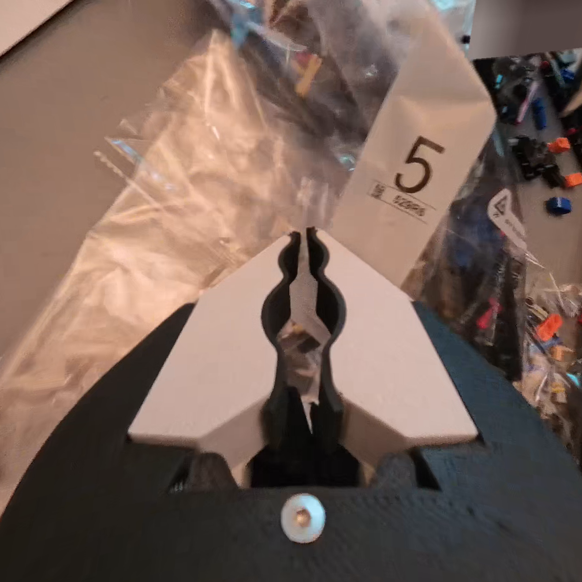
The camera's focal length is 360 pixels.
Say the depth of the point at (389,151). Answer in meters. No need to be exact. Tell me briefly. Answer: The estimated depth of the point at (389,151) from the camera is 0.13 m.
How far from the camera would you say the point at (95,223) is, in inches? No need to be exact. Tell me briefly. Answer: The point at (95,223) appears at a camera distance of 6 in.
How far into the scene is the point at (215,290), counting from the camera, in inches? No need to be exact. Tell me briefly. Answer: The camera sees the point at (215,290) at a depth of 4 in.
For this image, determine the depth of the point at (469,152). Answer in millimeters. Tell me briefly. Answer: In this image, the depth of the point at (469,152) is roughly 122 mm.
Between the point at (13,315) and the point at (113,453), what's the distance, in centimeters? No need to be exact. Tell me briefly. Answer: The distance from the point at (13,315) to the point at (113,453) is 10 cm.
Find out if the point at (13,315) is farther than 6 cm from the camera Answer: Yes
